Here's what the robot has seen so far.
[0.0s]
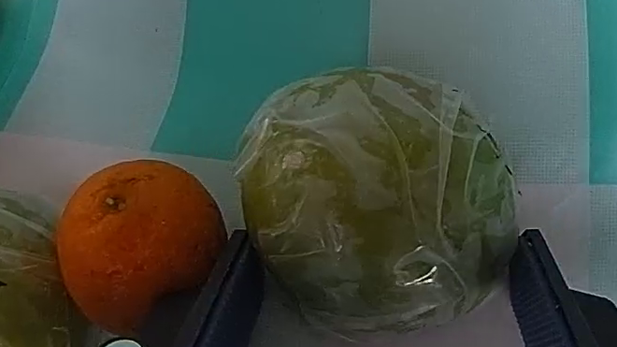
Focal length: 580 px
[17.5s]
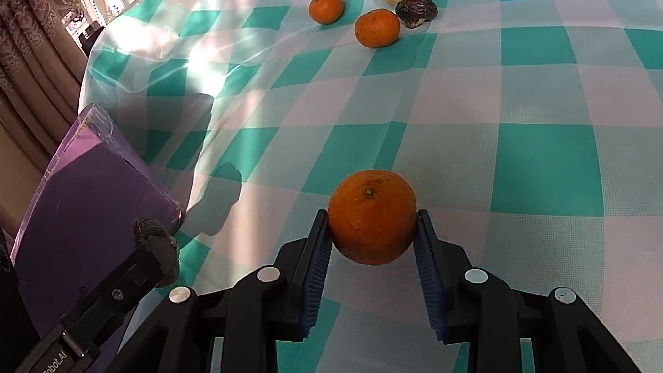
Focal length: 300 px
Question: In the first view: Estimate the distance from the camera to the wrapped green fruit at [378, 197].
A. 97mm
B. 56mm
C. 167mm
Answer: A

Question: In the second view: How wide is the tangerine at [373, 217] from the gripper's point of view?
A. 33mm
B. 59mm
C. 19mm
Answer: A

